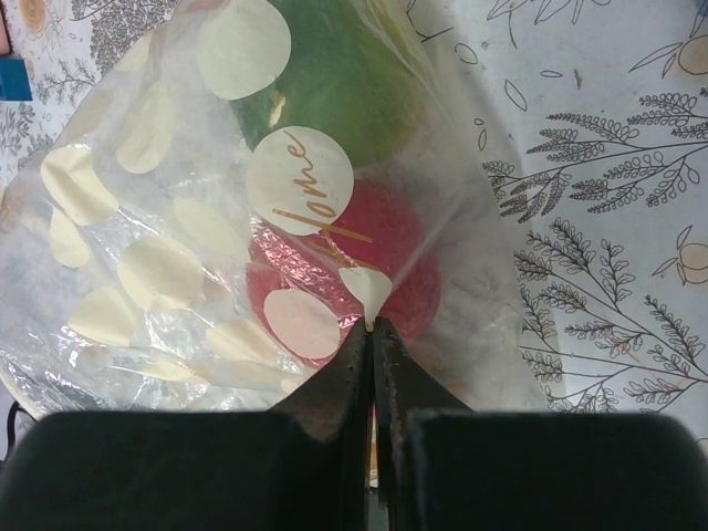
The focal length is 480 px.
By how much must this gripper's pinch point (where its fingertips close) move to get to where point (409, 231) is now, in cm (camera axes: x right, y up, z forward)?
(1.1, 3.1, 0.4)

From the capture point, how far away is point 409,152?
6.11 inches

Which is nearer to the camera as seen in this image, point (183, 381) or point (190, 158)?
point (190, 158)

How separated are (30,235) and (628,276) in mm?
209

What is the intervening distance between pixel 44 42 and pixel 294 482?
1.457 ft

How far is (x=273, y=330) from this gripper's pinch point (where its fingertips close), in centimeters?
3.4

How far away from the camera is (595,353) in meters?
0.174

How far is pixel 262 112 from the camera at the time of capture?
0.447 feet

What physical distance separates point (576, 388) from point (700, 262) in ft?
0.215

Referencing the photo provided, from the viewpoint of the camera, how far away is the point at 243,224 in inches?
5.75

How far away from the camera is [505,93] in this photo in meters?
0.170

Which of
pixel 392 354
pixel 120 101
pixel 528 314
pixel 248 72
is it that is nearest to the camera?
pixel 392 354

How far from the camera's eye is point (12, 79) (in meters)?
0.398

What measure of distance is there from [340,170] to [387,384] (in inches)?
2.75

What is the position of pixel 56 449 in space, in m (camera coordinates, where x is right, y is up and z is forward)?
(-0.020, -0.013, 0.034)

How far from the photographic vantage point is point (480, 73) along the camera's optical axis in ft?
0.570

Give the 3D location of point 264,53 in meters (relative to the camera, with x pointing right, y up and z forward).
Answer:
(-0.025, 0.059, 0.134)

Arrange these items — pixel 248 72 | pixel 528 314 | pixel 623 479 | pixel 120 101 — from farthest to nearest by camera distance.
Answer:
pixel 528 314, pixel 120 101, pixel 248 72, pixel 623 479

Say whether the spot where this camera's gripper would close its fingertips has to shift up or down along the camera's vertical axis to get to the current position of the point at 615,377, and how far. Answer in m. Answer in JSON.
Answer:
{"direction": "down", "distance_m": 0.022}

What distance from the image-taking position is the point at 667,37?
0.447ft

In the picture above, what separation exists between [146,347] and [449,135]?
133mm

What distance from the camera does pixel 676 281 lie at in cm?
15.1

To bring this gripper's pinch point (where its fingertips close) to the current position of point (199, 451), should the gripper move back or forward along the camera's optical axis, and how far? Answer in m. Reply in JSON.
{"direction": "back", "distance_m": 0.116}

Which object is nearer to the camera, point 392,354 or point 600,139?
point 392,354

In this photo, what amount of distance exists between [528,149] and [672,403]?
0.339ft

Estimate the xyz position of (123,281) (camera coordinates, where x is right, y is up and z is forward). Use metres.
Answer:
(-0.078, -0.005, 0.166)

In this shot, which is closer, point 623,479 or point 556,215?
point 623,479
